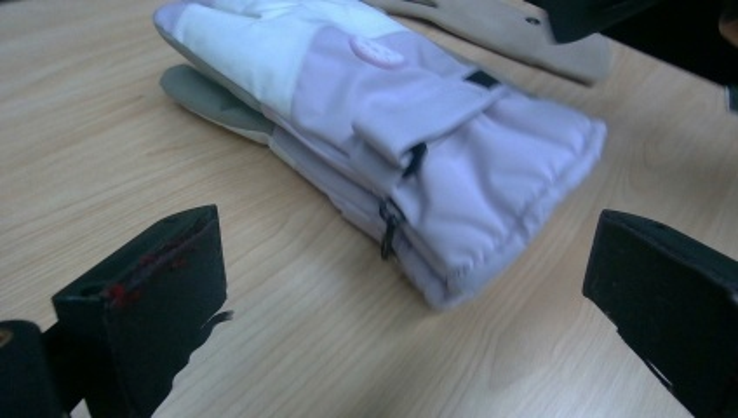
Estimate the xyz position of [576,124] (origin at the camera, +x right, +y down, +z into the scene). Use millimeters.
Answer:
(88, -36, 158)

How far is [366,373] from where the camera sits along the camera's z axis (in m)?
0.16

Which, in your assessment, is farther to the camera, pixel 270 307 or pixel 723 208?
pixel 723 208

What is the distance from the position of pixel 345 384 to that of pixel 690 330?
12.8cm

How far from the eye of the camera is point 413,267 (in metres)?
0.17

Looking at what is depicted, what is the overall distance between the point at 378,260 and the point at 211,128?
14.5 cm

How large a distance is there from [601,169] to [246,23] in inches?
9.48

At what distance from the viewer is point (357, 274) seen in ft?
0.63

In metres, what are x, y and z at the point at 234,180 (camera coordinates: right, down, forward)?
(-0.080, -0.017, 0.224)

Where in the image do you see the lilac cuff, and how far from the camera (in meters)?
(486, 201), 0.146 meters

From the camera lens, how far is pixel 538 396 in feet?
0.54

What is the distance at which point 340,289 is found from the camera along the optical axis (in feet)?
0.61

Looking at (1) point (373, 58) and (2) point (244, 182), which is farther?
(2) point (244, 182)

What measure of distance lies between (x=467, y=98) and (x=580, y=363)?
0.13 metres

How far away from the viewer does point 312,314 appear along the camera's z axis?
0.18 meters

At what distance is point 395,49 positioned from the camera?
0.20 metres

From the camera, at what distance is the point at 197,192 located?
215 mm

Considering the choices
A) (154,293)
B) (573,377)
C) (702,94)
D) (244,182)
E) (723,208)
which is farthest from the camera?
(702,94)
